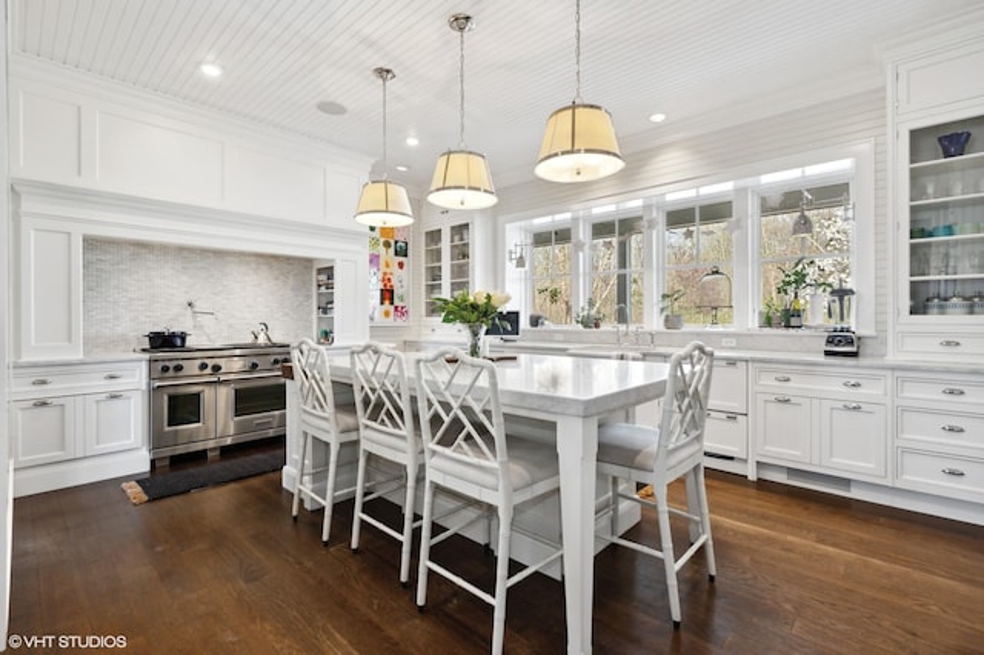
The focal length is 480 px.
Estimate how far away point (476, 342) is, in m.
2.661
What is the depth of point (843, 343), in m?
3.447
